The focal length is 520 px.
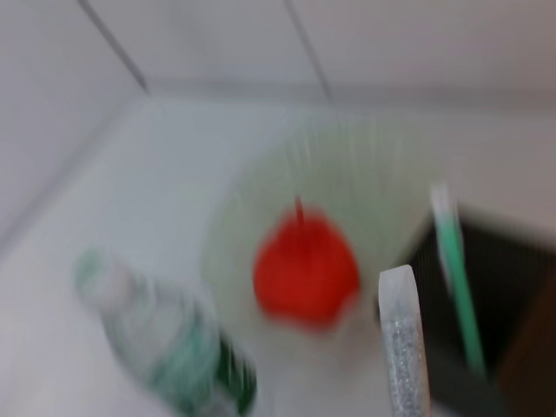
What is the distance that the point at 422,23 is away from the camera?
0.47 meters

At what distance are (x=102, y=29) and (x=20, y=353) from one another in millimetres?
493

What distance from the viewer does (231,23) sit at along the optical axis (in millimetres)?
630

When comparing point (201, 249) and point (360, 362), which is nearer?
point (360, 362)

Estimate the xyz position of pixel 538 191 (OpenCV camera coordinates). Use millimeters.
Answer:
(203, -14, 424)

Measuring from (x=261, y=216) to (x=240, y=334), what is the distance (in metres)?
0.11

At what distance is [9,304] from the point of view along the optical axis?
0.69m

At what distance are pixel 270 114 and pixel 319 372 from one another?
1.244 ft

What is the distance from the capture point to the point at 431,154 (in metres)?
0.51

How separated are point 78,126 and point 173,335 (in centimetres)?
60.5

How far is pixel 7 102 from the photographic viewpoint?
0.76 metres

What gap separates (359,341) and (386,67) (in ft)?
0.93

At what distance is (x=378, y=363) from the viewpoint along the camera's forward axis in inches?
15.50

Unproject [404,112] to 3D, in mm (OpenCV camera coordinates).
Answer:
(128, -104, 562)

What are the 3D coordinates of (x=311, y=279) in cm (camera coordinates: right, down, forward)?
(2.1, 5.3, 40.1)

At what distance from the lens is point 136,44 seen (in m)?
0.80

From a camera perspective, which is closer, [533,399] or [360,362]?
[533,399]

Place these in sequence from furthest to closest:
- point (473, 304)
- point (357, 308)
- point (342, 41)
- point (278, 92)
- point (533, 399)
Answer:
point (278, 92), point (342, 41), point (357, 308), point (473, 304), point (533, 399)

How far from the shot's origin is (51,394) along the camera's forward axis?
541 mm

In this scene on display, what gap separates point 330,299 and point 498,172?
18.9 cm

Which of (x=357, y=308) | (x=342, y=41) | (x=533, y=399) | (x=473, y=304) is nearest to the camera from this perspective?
(x=533, y=399)

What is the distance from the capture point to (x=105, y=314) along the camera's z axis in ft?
1.03

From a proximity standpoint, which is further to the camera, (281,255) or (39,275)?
(39,275)
